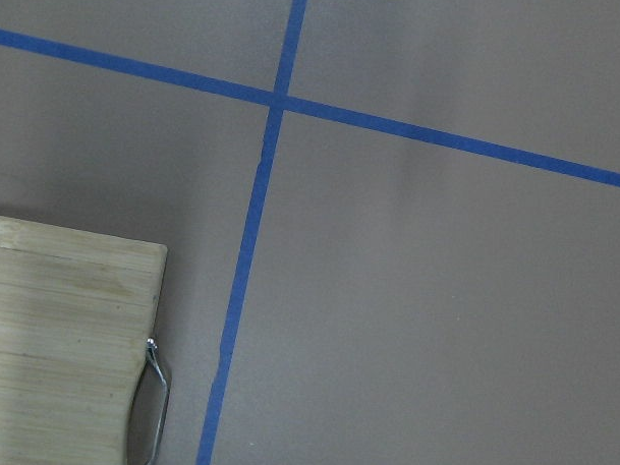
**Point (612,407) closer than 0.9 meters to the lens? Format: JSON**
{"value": true}

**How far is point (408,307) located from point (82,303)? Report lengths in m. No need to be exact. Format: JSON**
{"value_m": 0.22}

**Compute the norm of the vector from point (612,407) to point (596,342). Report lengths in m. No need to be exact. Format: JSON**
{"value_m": 0.05}

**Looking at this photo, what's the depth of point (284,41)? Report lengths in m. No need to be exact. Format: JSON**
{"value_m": 0.33}

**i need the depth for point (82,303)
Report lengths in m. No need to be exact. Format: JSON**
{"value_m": 0.31}

